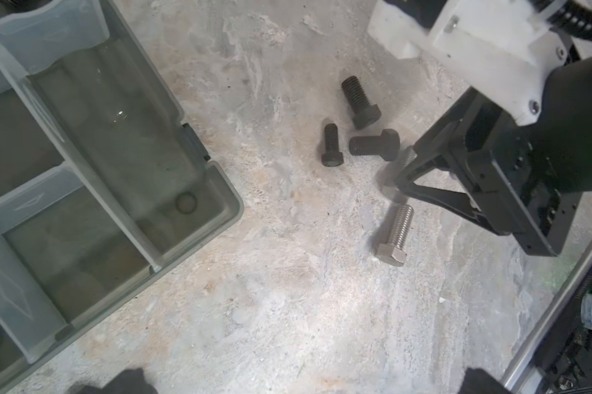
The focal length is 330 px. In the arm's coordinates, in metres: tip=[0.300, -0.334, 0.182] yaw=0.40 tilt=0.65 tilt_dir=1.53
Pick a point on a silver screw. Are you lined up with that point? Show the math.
Silver screw: at (391, 252)
Where the gripper would land, going straight down: (229, 290)
Gap right in the image ≈ 0.133 m
Gap up in the image ≈ 0.023 m
Image right, in the arm's axes = (cos(yaw), sin(yaw)) = (cos(0.40), sin(0.40)) = (0.921, 0.389)
Image up, in the arm's axes = (-sin(yaw), cos(yaw)) = (-0.389, 0.921)
Move = gap right × image right + gap up × image up = 0.133 × (0.921, 0.389) + 0.023 × (-0.389, 0.921) = (0.114, 0.073) m
New position = tip + move = (0.300, -0.334) + (0.114, 0.073) = (0.414, -0.261) m
Length of the move = √(0.114² + 0.073²) = 0.135 m
Lined up (within 0.02 m)? 0.135 ≥ 0.02, so no
